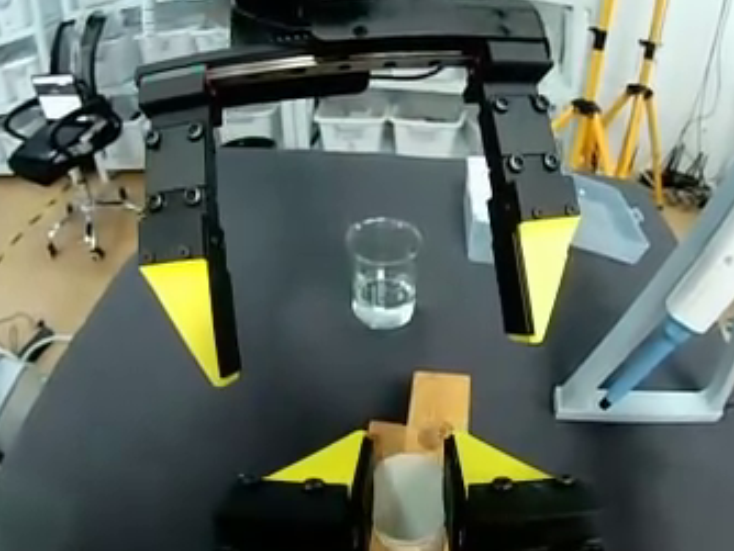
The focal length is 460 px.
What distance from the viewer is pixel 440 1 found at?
0.410ft

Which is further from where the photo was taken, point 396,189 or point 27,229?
point 27,229

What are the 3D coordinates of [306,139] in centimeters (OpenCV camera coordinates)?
(-27.4, -60.1, 198.8)

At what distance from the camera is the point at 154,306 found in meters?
0.454

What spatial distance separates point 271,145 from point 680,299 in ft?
6.288

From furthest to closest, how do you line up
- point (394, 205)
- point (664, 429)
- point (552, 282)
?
1. point (394, 205)
2. point (664, 429)
3. point (552, 282)

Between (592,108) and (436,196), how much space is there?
1261 millimetres

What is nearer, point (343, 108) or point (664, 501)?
point (664, 501)

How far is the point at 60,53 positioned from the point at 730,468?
2382 mm

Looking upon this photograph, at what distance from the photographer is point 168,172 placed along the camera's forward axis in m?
0.125

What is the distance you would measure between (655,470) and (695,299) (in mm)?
190

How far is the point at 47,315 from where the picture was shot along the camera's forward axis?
1503 mm

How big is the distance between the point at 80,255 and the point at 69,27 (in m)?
1.017

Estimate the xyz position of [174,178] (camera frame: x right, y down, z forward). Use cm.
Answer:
(-5.6, -2.8, 12.5)

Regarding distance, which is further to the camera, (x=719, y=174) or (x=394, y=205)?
(x=719, y=174)

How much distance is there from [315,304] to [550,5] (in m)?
1.962

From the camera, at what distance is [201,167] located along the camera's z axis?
0.414ft

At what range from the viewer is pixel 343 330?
42.8 cm

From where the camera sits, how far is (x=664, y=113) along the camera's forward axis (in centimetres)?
198.0

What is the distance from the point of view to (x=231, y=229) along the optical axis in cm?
55.5

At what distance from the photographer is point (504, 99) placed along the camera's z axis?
13.3 cm

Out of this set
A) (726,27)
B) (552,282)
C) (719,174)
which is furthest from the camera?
(719,174)

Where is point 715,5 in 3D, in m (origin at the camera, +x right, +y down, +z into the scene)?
(1.705, -1.372, 1.531)
